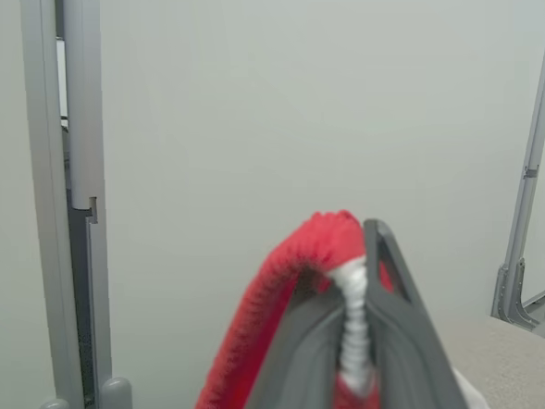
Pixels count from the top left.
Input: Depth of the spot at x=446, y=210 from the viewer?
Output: About 38.0 inches
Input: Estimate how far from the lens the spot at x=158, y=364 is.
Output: About 28.2 inches
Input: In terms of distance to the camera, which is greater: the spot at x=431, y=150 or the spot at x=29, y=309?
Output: The spot at x=431, y=150
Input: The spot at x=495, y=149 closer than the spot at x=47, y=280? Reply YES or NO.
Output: NO
